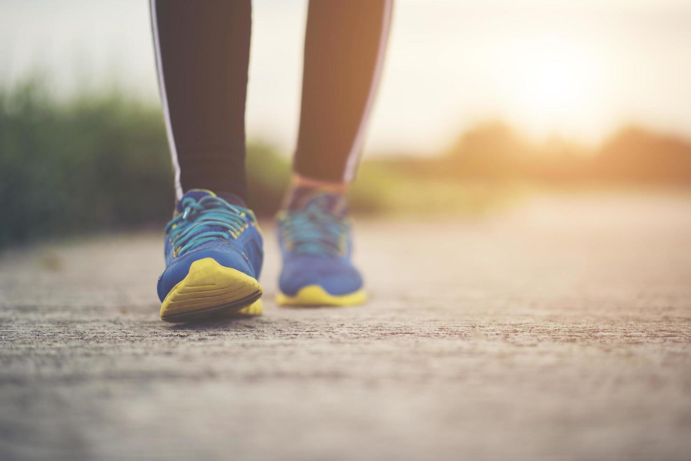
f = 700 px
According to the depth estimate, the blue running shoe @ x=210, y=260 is 652 mm from the camera.
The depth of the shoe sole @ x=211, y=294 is 649 mm.
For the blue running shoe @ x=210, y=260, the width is 92 mm.
